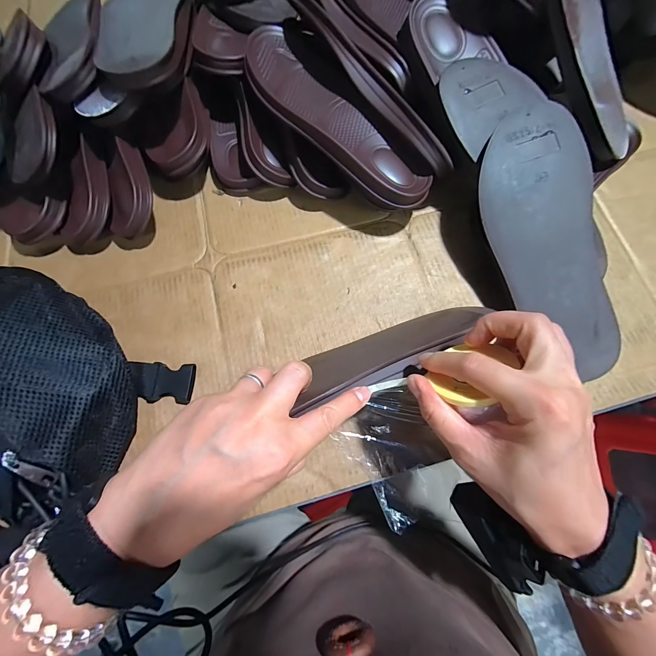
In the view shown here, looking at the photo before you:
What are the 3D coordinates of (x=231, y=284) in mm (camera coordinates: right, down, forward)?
(-112, -50, 343)

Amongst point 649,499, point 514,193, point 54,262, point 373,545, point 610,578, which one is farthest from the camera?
point 649,499

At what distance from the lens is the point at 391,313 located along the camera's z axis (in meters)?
0.331

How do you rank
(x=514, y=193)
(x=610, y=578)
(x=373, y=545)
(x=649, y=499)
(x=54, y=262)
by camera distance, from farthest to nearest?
(x=649, y=499) > (x=54, y=262) > (x=373, y=545) > (x=514, y=193) > (x=610, y=578)

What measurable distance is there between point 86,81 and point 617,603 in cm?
59.3

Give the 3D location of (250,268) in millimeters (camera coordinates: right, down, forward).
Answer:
(-92, -70, 349)

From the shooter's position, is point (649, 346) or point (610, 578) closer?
point (610, 578)

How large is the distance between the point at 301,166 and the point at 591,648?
0.493 meters

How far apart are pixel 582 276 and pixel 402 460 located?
24.9cm

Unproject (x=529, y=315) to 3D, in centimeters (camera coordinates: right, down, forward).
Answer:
(12.1, -0.8, 17.8)

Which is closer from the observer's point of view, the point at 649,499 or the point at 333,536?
the point at 333,536

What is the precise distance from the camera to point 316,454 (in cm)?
29.1

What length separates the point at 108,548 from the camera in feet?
0.460

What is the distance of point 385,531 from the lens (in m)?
0.351

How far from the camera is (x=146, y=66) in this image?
28.4 cm

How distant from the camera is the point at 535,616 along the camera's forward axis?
1.237ft

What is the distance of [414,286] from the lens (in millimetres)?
338

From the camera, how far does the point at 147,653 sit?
0.423 metres

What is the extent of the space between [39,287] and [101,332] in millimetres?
73

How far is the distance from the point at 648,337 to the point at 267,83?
1.620 ft

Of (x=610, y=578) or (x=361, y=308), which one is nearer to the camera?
(x=610, y=578)

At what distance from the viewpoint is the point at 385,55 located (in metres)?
0.347

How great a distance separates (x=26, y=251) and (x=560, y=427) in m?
0.551
